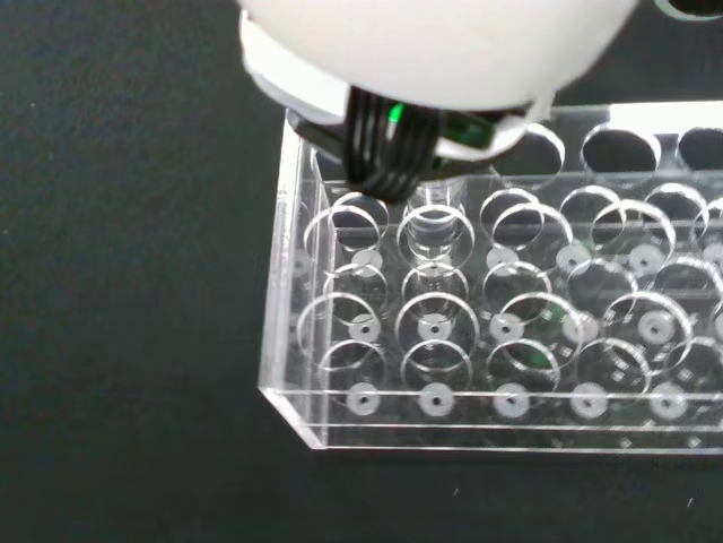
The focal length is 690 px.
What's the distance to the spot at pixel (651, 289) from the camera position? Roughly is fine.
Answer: About 24 centimetres.
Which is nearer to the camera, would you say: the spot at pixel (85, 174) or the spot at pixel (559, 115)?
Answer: the spot at pixel (559, 115)
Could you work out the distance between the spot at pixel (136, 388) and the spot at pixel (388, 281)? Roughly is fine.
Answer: Around 10 centimetres, point to point.
